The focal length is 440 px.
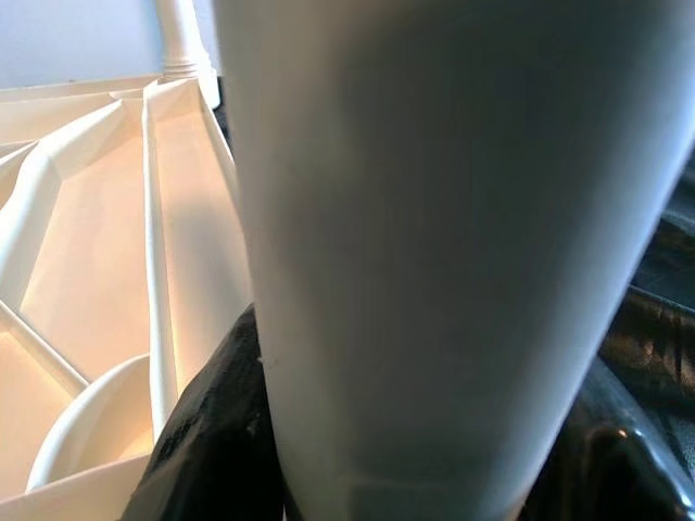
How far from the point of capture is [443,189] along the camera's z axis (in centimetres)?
4.4

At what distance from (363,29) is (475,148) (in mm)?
15

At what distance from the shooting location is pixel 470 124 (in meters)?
0.041

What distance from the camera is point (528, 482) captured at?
0.193ft

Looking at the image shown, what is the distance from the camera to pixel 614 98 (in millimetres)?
43

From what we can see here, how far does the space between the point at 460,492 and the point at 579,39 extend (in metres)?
0.054

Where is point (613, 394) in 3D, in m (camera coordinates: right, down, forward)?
(0.037, 0.019, 0.060)

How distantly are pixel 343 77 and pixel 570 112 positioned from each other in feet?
0.074

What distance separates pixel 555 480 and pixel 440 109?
50mm

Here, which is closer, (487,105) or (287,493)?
(487,105)

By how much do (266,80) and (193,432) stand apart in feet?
0.149

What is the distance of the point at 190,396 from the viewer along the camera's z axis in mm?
64

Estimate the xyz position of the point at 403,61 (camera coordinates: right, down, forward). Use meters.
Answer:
(0.005, -0.018, 0.040)

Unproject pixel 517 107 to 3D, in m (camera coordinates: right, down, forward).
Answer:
(0.016, -0.014, 0.041)

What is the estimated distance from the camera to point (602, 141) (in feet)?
0.149

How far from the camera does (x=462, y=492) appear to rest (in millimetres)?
56

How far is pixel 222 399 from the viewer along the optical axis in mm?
60

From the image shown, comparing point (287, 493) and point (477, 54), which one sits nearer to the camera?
point (477, 54)

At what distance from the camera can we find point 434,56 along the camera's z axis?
0.129ft
